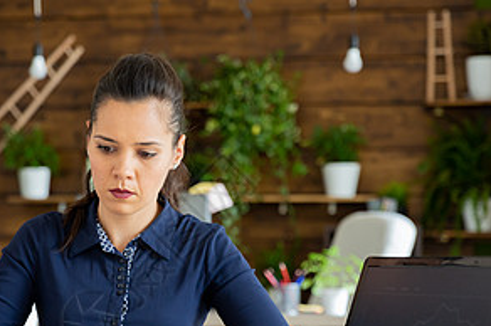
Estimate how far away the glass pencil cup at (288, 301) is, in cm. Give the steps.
Edges: (290, 282), (290, 316)
Actual size: about 12.1 cm
Size in pixels = 316 - 282 = 34 px
Focal length: about 1000 px
Distance from the camera = focal length * actual size / size in pixels = 1000 * 12.1 / 34 = 355.9 cm
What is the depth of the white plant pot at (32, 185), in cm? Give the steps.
Edges: (34, 166), (34, 201)
Actual size: about 18.1 cm
Size in pixels = 201 - 166 = 35 px
Distance from the camera = focal length * actual size / size in pixels = 1000 * 18.1 / 35 = 517.1 cm
